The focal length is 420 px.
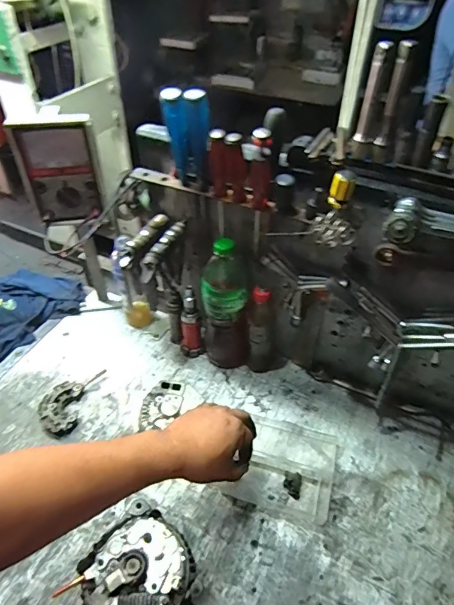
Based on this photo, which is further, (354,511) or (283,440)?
(283,440)

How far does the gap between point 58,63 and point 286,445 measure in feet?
4.16

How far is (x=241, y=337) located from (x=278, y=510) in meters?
0.28

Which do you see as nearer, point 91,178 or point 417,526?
point 417,526

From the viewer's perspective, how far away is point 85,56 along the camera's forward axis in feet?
3.77

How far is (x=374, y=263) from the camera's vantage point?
57.2 centimetres

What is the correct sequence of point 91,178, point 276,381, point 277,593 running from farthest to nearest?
point 276,381
point 91,178
point 277,593

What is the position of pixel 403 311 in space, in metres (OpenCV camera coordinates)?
(0.253, 0.013, 0.605)

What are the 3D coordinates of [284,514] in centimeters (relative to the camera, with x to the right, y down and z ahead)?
(8.4, 31.1, 61.6)

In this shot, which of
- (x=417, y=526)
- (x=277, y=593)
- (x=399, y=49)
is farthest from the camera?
(x=417, y=526)

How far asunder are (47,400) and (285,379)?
0.43m

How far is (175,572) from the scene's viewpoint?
1.425ft

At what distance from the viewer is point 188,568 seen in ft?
1.48

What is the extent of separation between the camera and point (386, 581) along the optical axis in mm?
556

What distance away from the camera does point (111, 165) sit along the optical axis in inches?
53.86

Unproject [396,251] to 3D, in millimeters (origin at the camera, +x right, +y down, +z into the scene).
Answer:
(220, -66, 544)

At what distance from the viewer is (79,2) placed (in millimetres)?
1035

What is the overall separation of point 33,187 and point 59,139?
0.10m

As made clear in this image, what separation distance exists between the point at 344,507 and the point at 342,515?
12mm

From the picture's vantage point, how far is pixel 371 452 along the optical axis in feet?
2.25

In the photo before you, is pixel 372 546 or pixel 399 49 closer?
pixel 399 49

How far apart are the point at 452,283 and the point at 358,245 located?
0.425 ft

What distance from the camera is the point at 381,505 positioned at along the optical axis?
0.63 m
